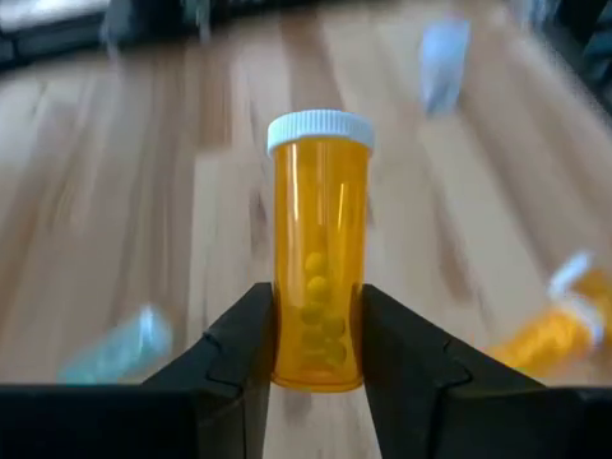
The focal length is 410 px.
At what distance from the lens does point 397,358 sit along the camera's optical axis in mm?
76

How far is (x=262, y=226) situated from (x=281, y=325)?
0.676ft

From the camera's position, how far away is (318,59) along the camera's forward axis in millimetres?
404

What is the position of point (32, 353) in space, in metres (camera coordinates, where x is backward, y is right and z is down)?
(-0.255, -0.177, 0.081)

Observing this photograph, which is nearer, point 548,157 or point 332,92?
point 548,157

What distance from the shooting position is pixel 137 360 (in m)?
0.232

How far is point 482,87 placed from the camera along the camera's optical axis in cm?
35.4

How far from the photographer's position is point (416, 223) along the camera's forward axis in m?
0.283

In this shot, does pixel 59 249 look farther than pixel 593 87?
No

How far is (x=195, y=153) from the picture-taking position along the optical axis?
34.6cm

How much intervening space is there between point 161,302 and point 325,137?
0.696 feet

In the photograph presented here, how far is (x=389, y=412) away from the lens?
0.264 ft

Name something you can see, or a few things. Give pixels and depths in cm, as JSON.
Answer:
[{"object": "orange medicine bottle", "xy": [318, 242], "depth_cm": 9.2}]

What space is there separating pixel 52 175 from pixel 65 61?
191 mm

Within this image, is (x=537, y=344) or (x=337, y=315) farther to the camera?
(x=537, y=344)

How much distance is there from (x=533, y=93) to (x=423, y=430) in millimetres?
351

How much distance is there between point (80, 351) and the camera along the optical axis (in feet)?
0.830

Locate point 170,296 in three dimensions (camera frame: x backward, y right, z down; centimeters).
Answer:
(-27.0, -9.1, 4.5)
